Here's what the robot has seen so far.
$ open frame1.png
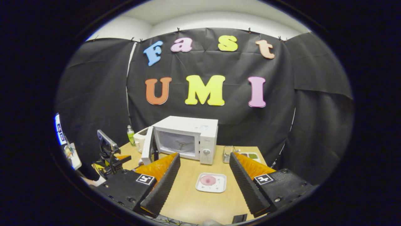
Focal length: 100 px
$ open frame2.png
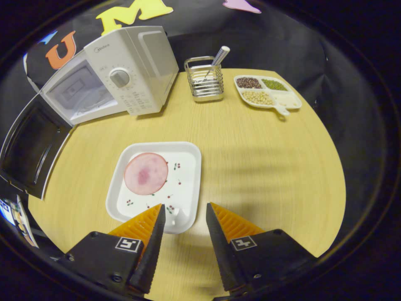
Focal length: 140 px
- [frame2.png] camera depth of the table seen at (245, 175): 7.3 in
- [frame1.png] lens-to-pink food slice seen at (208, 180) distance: 17.2 in
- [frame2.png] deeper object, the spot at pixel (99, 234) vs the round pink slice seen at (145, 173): the round pink slice seen at (145, 173)
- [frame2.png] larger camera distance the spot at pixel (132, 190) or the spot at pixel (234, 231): the spot at pixel (132, 190)
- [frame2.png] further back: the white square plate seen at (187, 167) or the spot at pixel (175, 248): the white square plate seen at (187, 167)
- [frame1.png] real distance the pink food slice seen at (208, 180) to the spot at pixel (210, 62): 40.6 in
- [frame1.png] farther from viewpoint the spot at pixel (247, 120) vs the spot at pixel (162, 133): the spot at pixel (247, 120)
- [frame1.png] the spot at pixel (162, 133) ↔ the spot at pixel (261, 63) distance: 44.3 in
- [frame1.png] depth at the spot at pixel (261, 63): 27.8 in
